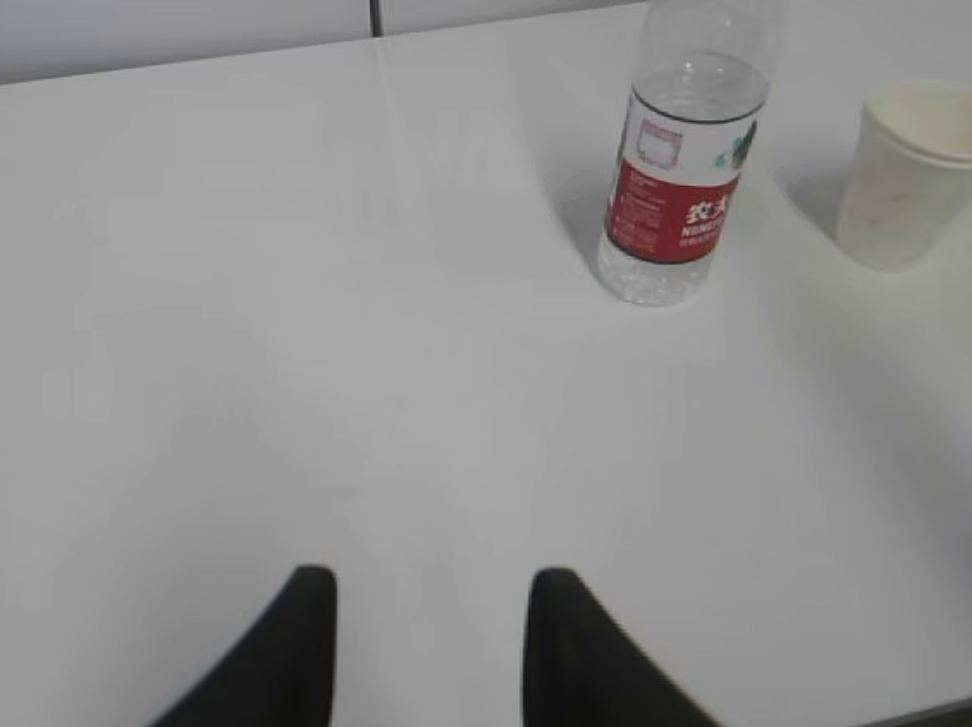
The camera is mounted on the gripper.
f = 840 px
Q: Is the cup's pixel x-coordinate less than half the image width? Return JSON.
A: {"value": "no"}
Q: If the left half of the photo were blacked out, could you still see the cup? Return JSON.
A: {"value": "yes"}
